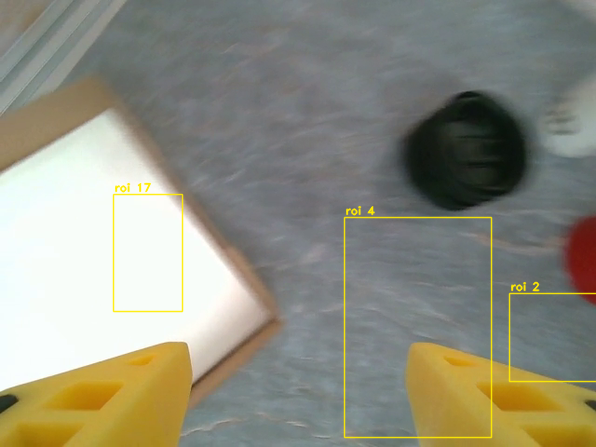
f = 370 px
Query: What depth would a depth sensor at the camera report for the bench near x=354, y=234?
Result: 314 mm.
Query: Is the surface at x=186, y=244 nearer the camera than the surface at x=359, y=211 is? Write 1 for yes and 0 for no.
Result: 1
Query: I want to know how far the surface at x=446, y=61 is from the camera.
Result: 363 mm.
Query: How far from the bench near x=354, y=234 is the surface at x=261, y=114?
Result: 131 mm.
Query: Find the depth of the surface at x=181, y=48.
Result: 311 mm.
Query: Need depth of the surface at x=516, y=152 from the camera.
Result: 297 mm.
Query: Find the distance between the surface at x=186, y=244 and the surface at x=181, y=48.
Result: 170 mm.
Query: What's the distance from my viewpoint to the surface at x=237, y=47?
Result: 321 mm.
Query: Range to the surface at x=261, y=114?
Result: 315 mm.
